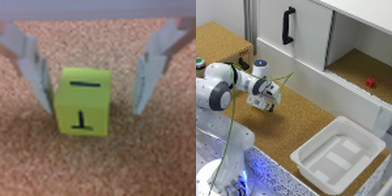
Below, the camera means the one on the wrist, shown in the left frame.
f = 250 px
pixel (129, 122) observed depth (meters) ... 0.188
the yellow block near (85, 103) depth (from camera) (meters) ... 0.150
pixel (89, 59) camera distance (meters) ... 0.236
closest between pixel (96, 134) and pixel (40, 40) ... pixel (96, 134)
the yellow block near (85, 103) to pixel (171, 166) straight line (meters) ... 0.072
camera-to-pixel (174, 183) distance (meters) ... 0.158
